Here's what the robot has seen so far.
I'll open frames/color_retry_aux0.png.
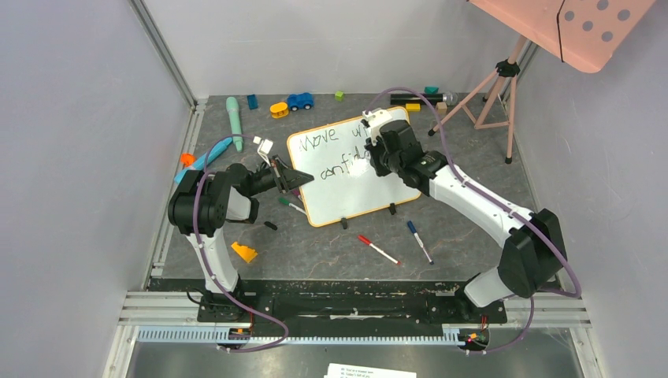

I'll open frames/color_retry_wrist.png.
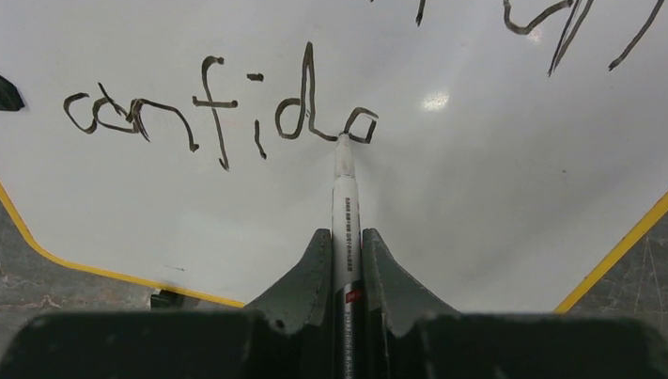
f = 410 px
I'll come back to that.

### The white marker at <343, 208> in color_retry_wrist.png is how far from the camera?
Approx. 143 millimeters

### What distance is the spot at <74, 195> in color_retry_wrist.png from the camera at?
Approx. 242 millimeters

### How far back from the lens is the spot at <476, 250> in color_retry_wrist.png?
Approx. 211 millimeters

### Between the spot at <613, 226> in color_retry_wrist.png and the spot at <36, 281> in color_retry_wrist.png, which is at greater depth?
The spot at <36, 281> in color_retry_wrist.png

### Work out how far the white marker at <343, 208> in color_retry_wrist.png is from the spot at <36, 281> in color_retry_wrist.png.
Approx. 295 millimeters

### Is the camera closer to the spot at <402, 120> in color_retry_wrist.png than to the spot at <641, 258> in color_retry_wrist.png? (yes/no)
Yes

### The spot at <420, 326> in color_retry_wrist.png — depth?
Approx. 32 millimeters

